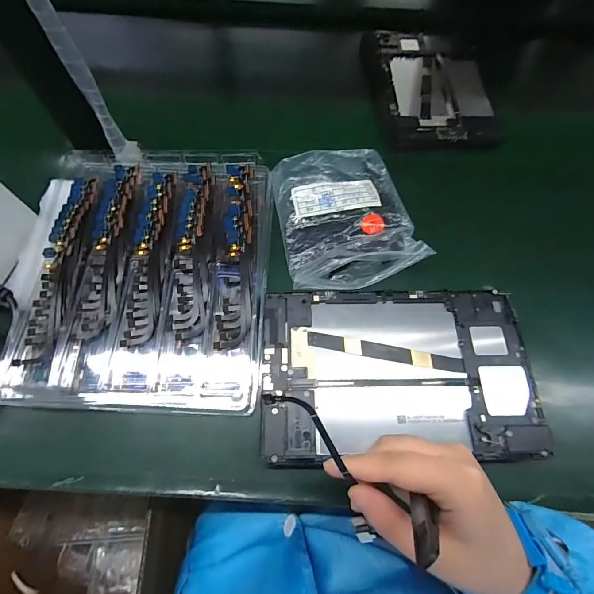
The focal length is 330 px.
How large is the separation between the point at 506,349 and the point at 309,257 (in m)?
0.21

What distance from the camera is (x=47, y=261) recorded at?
323 mm

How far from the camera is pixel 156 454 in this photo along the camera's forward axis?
11.72 inches

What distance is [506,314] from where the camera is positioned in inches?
12.64

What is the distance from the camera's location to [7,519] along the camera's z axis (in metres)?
0.66

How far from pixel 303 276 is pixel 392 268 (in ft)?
0.30

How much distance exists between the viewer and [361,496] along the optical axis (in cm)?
18.7

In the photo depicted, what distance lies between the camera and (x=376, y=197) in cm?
37.7

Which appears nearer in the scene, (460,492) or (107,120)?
(460,492)

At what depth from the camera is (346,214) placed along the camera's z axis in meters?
0.37

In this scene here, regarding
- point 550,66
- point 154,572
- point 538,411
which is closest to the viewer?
point 538,411

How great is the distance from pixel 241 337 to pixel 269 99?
891 millimetres

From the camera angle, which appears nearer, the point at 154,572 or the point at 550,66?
the point at 154,572

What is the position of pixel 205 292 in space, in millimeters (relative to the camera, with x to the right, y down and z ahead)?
(-87, -4, 319)

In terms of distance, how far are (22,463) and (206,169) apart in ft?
1.07

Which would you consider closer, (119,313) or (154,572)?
(119,313)

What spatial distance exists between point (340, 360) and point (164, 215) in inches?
9.11

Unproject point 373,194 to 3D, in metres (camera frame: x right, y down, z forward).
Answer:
(0.087, -0.116, 0.377)

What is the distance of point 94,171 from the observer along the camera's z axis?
14.44 inches

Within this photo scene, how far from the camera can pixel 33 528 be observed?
0.67 m

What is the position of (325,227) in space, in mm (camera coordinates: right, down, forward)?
(32, -76, 365)

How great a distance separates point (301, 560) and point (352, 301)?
0.785ft

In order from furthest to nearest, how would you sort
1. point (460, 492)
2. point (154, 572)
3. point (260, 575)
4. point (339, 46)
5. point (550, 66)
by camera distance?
point (550, 66), point (339, 46), point (154, 572), point (260, 575), point (460, 492)
